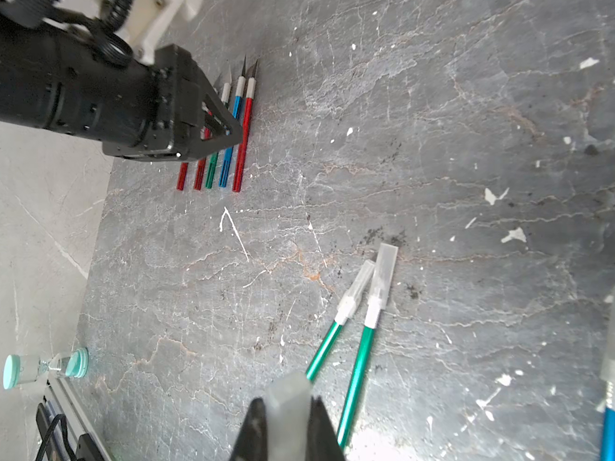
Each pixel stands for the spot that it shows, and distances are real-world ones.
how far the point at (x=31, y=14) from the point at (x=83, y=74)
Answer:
It comes to 3.2 cm.
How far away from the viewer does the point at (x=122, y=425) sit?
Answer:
I'd say 39.1 cm.
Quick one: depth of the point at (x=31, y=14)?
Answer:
14.8 cm or so.
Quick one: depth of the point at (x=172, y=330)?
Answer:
Maybe 35.5 cm.
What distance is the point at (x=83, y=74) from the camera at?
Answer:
I'd say 17.5 cm.
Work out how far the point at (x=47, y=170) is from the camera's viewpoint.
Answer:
Roughly 53.2 cm.
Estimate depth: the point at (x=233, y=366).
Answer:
28.9 cm from the camera.
